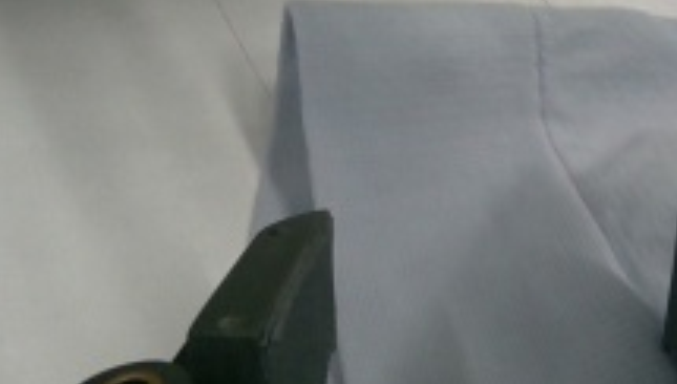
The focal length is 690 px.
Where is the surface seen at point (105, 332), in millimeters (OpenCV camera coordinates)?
(-48, 29, 149)

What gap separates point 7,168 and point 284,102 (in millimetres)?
66

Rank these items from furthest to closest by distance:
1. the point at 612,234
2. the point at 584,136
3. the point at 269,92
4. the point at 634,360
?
the point at 269,92
the point at 584,136
the point at 612,234
the point at 634,360

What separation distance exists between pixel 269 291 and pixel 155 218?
92mm

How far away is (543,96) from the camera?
17.0 cm

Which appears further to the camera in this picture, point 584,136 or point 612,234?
point 584,136

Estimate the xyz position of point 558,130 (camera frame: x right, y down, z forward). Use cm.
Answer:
(5.5, -1.5, 16.7)

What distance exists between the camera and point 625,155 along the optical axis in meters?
0.161

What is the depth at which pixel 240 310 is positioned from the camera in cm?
7.5

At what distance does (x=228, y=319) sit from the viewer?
0.073m

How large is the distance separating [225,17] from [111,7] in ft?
0.101

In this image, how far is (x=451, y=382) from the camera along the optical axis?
0.406 feet

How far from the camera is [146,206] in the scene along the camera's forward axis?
0.547 ft

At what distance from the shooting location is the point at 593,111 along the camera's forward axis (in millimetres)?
170

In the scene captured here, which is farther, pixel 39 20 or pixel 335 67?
pixel 39 20

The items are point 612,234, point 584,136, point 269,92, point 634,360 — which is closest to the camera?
point 634,360

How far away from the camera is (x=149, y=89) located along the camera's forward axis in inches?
7.34

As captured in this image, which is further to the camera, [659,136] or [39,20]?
[39,20]

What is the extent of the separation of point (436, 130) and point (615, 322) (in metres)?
0.067

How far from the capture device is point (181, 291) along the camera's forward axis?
0.155 meters

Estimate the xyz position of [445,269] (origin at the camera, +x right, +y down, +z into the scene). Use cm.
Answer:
(2.3, 1.7, 14.5)
